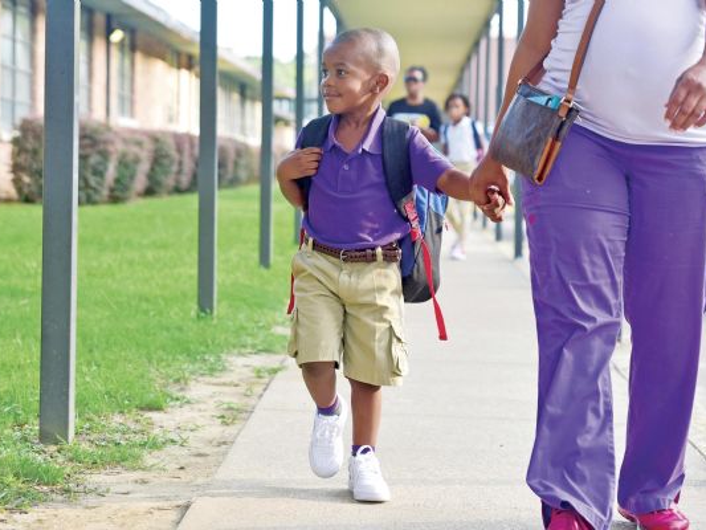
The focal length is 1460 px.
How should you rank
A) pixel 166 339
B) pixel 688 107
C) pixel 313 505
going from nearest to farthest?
pixel 688 107 < pixel 313 505 < pixel 166 339

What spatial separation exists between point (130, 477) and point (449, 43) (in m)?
20.8

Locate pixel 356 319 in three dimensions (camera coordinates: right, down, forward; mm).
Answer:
(12, 162, 4297)

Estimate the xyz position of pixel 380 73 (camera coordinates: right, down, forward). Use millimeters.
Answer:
(82, -562, 4290)

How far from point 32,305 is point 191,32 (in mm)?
23506

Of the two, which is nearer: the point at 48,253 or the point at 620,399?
the point at 48,253

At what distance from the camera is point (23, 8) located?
75.0ft

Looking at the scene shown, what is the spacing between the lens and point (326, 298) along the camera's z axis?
14.1 ft

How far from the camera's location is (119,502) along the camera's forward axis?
4.19 meters

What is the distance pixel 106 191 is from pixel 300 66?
916 centimetres

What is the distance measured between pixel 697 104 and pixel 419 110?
10.3 metres

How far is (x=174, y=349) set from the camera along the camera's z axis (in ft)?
23.3

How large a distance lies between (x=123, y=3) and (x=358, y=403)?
22.0 m

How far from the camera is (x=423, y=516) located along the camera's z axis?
4037 millimetres

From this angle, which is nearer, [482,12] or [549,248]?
[549,248]

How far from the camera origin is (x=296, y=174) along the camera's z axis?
428cm

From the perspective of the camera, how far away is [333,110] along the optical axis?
425cm

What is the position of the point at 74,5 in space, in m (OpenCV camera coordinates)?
(-0.90, -0.84, 4.72)

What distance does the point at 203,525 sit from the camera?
12.7 ft

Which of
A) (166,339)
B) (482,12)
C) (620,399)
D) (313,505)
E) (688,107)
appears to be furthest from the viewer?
(482,12)

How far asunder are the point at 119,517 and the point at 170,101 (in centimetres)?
3179

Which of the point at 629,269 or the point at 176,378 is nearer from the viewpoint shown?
the point at 629,269

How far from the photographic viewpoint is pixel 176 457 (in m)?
4.90
